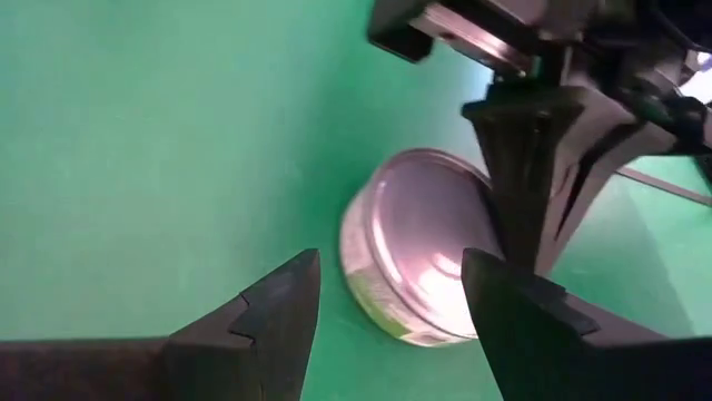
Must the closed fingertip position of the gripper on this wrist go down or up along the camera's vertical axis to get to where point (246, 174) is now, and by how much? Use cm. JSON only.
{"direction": "up", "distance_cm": 3.1}

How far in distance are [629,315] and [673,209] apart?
6.95 inches

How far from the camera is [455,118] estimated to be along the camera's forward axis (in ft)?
0.856

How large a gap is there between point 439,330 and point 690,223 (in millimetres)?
364

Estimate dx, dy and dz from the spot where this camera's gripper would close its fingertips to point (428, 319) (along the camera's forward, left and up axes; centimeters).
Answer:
(2.5, -1.4, -2.6)

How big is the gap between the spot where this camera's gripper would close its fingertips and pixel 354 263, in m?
0.044

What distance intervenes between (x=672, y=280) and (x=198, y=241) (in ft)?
1.148

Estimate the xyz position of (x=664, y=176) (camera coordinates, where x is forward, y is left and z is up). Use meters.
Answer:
(0.374, -0.317, 0.025)

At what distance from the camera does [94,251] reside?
0.125 metres

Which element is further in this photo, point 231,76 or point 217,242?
point 231,76

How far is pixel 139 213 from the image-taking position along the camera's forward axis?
5.40 inches

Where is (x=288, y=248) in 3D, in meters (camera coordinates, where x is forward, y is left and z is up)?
(0.157, 0.032, -0.021)

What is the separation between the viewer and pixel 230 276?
14.1 centimetres

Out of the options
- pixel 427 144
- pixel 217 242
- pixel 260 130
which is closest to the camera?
pixel 217 242

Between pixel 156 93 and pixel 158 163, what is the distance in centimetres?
3.8

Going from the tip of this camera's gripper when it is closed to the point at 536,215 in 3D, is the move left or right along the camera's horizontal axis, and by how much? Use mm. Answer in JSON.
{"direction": "right", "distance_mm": 66}

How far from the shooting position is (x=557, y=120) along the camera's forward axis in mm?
143

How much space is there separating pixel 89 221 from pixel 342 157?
0.114 metres

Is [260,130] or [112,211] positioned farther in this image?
[260,130]

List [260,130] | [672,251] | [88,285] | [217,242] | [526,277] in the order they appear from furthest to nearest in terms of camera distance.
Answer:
[672,251] > [260,130] > [217,242] > [88,285] > [526,277]

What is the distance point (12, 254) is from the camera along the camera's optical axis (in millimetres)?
115

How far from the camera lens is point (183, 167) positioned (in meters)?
0.153

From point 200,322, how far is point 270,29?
0.667 feet

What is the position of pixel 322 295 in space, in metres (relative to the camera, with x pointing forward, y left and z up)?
(0.154, 0.017, -0.041)

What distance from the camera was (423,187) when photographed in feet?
0.526

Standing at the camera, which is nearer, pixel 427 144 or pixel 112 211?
pixel 112 211

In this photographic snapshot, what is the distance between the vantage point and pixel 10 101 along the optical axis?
0.136m
